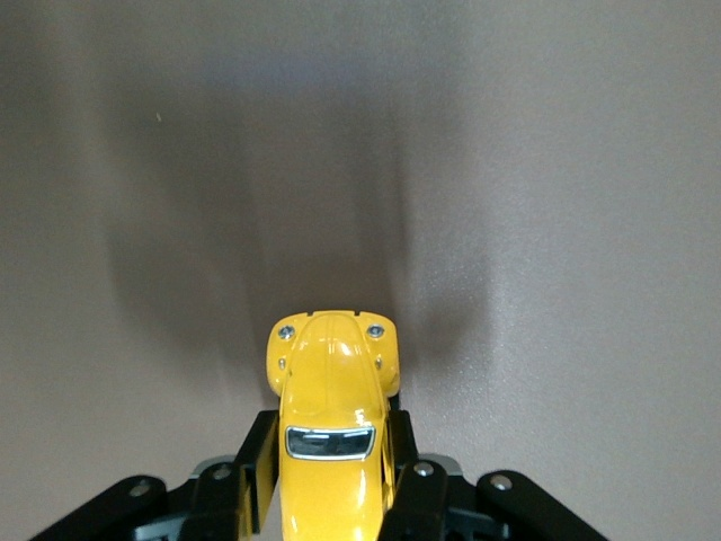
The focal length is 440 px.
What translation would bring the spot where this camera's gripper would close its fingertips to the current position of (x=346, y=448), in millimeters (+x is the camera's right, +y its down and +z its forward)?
(6, -6, -32)

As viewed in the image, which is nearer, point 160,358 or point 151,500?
point 151,500

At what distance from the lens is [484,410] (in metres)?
0.170

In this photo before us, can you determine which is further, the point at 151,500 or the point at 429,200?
the point at 429,200

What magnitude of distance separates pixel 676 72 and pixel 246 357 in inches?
7.17

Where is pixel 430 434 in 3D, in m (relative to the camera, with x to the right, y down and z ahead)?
(0.027, 0.065, 0.174)

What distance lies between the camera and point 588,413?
0.167 m

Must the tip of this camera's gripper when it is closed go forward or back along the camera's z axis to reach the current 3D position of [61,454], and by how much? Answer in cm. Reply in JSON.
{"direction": "forward", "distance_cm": 2.3}

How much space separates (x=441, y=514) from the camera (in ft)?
0.303

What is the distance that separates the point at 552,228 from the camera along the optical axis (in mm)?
155

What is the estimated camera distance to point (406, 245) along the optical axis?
160mm

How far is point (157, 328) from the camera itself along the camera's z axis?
172mm

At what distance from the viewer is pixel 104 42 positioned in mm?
153

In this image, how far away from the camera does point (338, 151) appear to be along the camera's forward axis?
0.155 meters

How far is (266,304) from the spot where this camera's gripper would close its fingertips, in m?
0.054

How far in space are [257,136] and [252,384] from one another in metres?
0.096

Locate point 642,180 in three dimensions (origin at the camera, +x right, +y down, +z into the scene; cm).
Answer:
(9.7, -3.2, 15.0)

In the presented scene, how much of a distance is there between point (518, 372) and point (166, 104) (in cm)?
16.4

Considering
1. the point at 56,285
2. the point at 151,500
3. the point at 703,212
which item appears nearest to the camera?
the point at 151,500

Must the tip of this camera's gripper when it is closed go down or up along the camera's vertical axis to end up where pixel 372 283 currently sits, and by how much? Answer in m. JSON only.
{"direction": "up", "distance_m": 0.056}

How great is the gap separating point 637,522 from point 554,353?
81 mm

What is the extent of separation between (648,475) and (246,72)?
0.215 meters

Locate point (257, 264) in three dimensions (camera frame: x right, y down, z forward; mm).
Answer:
(-40, -3, 165)

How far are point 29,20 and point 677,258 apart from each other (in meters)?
0.245

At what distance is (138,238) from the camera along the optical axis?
0.166 m

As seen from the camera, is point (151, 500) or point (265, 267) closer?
point (151, 500)

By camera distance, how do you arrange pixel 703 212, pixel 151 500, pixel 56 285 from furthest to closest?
pixel 56 285 → pixel 703 212 → pixel 151 500
